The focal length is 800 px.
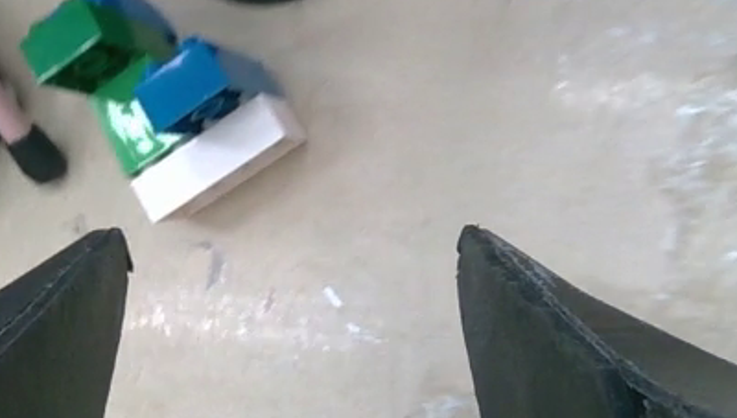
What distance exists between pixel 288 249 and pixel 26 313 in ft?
0.728

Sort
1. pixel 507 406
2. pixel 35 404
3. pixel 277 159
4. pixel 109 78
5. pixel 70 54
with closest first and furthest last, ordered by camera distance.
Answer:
pixel 35 404
pixel 507 406
pixel 70 54
pixel 109 78
pixel 277 159

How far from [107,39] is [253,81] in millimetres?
55

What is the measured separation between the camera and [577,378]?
3.58 inches

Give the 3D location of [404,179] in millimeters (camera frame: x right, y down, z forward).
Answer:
(13, -12, 308)

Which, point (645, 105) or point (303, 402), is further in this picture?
point (303, 402)

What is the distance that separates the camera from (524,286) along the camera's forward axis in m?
0.113

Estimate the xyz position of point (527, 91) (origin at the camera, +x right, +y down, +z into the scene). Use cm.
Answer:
(5.8, -4.4, 29.8)

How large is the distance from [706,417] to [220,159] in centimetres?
24.6

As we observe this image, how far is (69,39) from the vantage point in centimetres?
27.6

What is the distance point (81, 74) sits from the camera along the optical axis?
0.960 feet

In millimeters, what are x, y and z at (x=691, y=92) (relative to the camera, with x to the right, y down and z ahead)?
(109, -40, 280)

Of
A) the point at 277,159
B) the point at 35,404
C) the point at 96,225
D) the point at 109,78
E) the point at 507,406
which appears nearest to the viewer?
the point at 35,404

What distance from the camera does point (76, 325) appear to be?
0.116 meters

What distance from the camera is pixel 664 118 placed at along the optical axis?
28.2cm

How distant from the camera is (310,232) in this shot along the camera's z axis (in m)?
0.316

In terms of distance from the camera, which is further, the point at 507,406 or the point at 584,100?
the point at 584,100

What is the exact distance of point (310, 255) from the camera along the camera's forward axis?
0.315 metres

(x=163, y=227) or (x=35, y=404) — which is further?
(x=163, y=227)

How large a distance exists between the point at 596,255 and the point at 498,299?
0.169 metres

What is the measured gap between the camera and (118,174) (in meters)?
0.351

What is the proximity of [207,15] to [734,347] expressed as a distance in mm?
242

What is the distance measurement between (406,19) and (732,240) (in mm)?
141
